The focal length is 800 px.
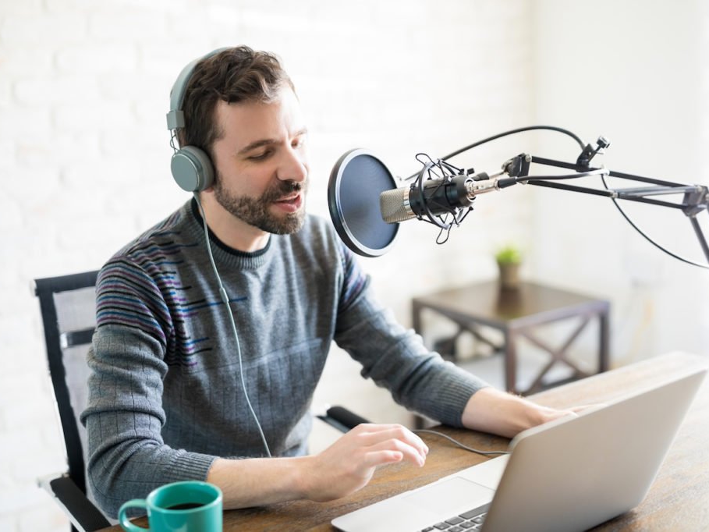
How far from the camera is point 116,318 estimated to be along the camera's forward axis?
3.93 ft

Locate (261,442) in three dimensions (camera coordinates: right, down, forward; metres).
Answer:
(-0.17, 0.32, 1.42)

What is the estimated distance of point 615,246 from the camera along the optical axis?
8.68 feet

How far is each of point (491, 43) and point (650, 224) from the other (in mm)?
807

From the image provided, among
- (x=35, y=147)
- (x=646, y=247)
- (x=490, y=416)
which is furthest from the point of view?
(x=646, y=247)

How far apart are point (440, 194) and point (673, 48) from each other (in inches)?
68.1

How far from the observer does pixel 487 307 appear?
2.48 meters

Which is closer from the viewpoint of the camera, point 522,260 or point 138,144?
point 138,144

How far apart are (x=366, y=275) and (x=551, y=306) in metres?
1.06

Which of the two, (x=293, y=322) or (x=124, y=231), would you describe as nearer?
(x=293, y=322)

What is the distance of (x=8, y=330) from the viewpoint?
2016mm

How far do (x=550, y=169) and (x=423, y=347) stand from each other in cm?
155

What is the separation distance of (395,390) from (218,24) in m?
1.23

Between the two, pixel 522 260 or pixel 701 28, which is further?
pixel 522 260

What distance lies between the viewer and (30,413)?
2071mm

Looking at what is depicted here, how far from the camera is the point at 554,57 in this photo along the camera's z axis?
2.76 meters

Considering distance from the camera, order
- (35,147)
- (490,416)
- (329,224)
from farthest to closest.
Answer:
(35,147)
(329,224)
(490,416)

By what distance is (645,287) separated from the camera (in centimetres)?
256

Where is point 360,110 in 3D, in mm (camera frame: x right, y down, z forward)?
(19, -482, 2466)

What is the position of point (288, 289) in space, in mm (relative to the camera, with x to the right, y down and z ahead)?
(-122, 44, 1473)

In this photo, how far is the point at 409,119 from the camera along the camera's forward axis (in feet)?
8.45

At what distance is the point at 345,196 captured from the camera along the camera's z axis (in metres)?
1.06

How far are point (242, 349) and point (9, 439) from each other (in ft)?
3.33
